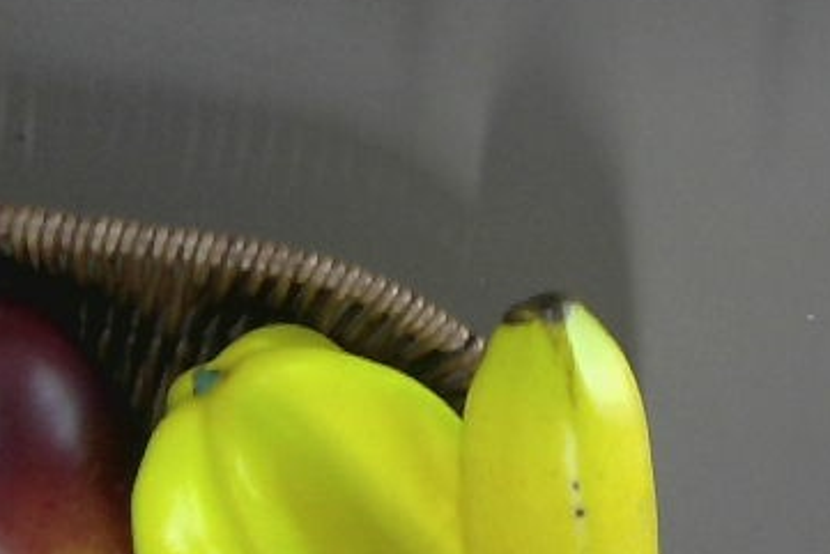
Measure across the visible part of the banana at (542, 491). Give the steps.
True size ≈ 3.8 cm
Edges: (463, 497), (651, 485)
Size in the image = √((651 - 463)² + (497 - 485)²) = 188 px
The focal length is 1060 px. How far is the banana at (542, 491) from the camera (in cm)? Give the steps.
Distance = focal length · true size / size in the image = 1060 · 3.8 / 188 = 21.4 cm
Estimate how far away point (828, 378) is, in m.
0.315
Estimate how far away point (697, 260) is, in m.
0.302
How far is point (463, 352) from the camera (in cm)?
24.3
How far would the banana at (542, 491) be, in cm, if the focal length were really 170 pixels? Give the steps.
Distance = focal length · true size / size in the image = 170 · 3.8 / 188 = 3.4 cm
